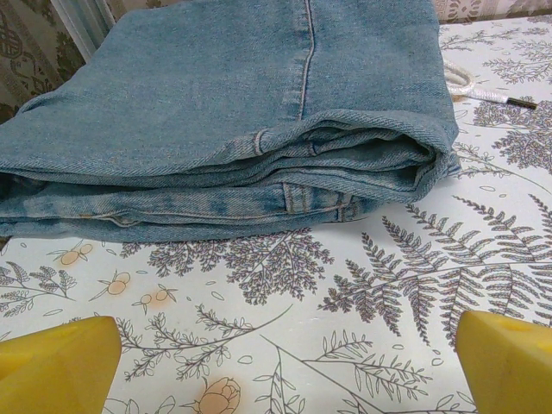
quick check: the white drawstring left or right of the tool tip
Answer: right
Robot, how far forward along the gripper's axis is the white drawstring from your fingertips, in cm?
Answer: 23.6 cm
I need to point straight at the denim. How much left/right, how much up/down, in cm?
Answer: left: 4.4 cm; up: 2.6 cm
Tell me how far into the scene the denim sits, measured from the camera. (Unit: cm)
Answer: 23.3 cm
